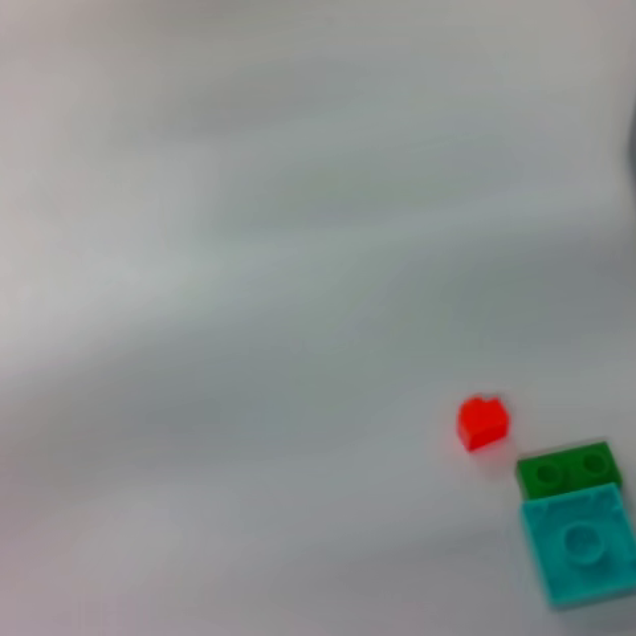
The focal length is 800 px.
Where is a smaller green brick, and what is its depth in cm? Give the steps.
Pixel: (567, 469)
Edge pixels: (518, 477), (615, 463)
Apparent size = √((615 − 518)² + (477 − 463)²) = 98 px
Actual size ≈ 3.2 cm
Distance from the camera = focal length × actual size ÷ apparent size = 800 × 3.2 ÷ 98 = 26.1 cm
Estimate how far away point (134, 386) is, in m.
0.32
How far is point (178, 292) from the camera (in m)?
0.34
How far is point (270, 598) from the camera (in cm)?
27.1
